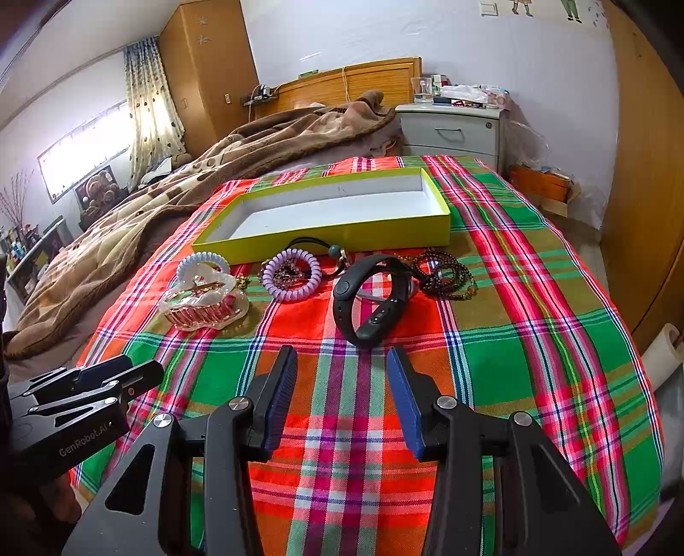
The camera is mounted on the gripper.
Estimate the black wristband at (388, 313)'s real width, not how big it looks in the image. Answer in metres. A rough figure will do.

0.06

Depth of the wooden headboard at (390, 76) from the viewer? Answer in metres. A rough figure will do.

1.05

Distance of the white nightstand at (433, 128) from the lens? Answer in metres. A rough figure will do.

0.81

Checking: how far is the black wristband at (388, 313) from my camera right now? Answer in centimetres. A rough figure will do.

18

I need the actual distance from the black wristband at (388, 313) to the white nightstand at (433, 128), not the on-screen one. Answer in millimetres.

937

